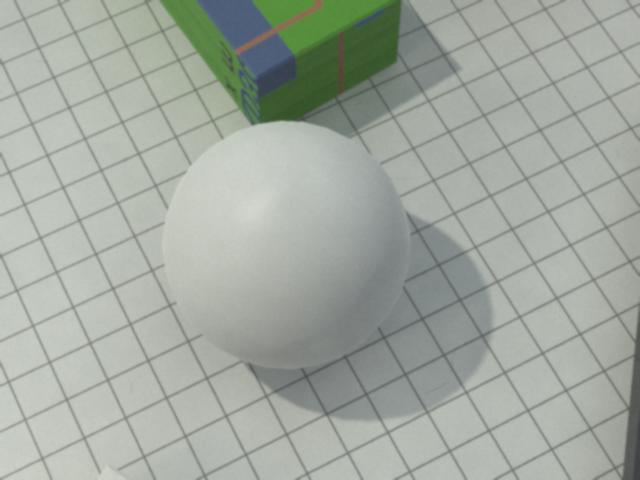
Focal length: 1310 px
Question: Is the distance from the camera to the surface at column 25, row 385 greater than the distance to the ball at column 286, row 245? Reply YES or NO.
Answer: YES

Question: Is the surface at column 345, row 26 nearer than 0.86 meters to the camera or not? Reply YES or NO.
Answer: YES

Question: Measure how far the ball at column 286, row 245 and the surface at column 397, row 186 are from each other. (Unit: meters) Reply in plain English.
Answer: Approximately 0.086 meters.

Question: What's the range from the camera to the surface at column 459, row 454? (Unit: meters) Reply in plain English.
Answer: The depth is 0.363 meters.

